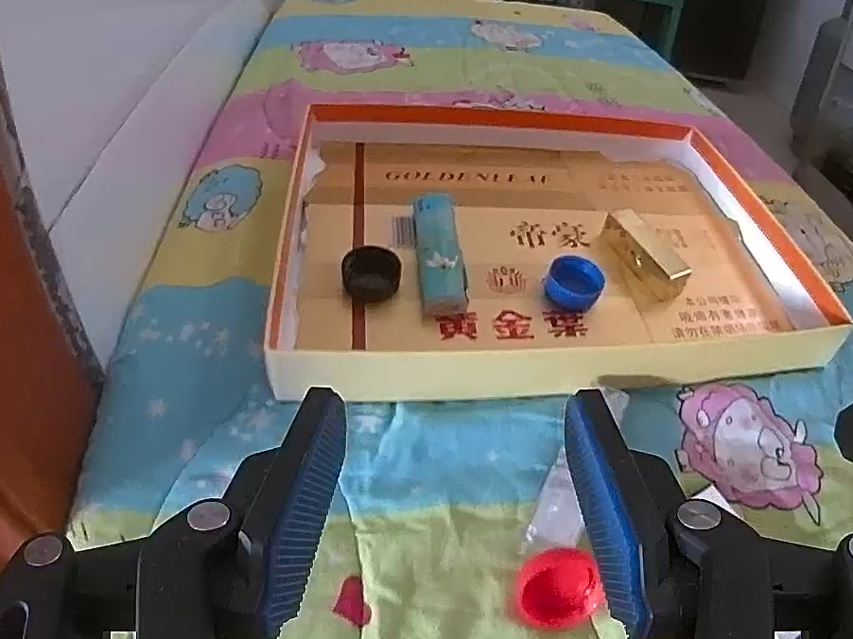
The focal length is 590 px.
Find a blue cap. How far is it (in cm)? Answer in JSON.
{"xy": [575, 281], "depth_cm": 31.1}
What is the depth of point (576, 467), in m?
0.107
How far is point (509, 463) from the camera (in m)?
0.225
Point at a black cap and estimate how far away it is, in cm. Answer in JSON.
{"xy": [372, 273], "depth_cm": 28.8}
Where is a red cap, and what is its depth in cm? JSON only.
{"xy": [558, 588], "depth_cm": 17.5}
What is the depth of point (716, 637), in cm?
5.2
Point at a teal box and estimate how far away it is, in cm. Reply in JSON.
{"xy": [440, 252], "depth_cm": 30.3}
